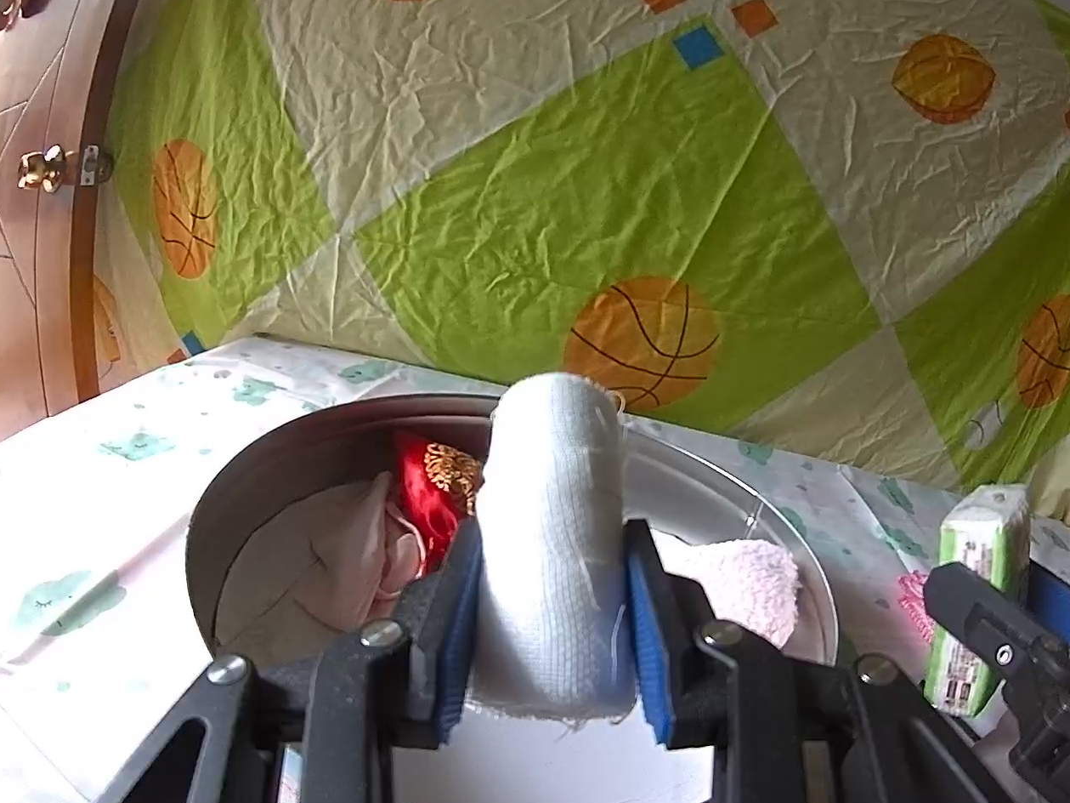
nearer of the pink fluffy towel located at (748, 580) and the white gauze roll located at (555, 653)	the white gauze roll
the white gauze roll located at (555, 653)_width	2.8 centimetres
